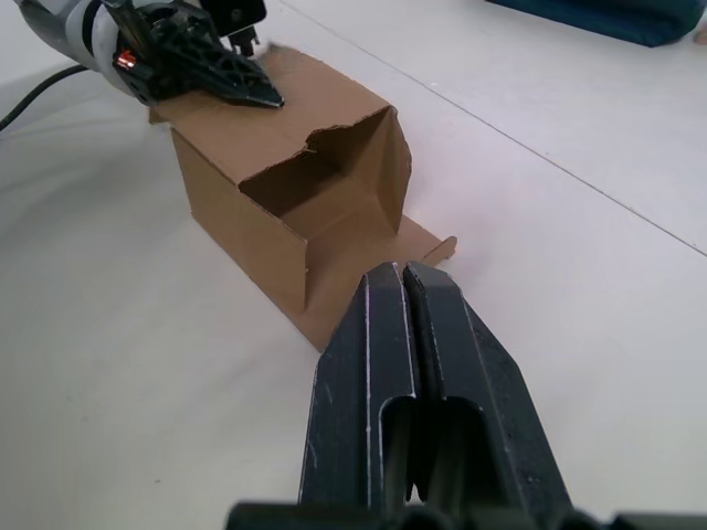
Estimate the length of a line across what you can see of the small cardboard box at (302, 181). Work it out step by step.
Physical span ≈ 12.8 cm
Opposite edges: (219, 243), (396, 113)
Span in pixels = √((396 - 219)² + (243 - 113)²) = 220 px
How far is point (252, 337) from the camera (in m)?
0.228
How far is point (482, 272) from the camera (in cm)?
26.1
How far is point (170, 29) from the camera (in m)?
0.232
